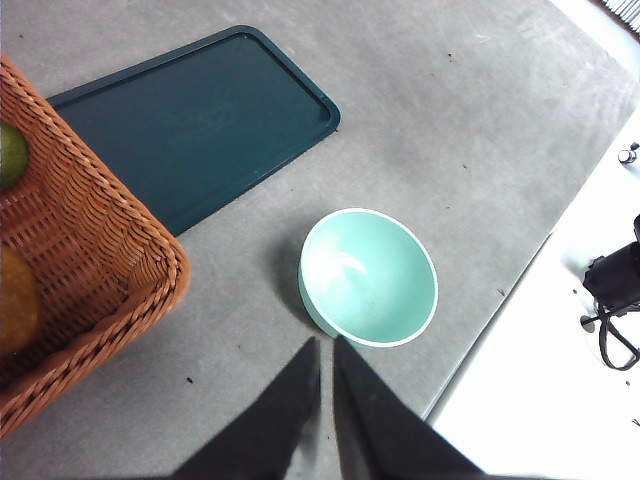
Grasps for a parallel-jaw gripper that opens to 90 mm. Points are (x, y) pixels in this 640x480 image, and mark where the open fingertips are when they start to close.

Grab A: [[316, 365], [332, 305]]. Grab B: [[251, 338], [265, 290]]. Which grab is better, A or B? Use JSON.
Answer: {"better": "A", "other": "misses"}

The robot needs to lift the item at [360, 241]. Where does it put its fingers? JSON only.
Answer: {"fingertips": [[368, 302], [438, 327]]}

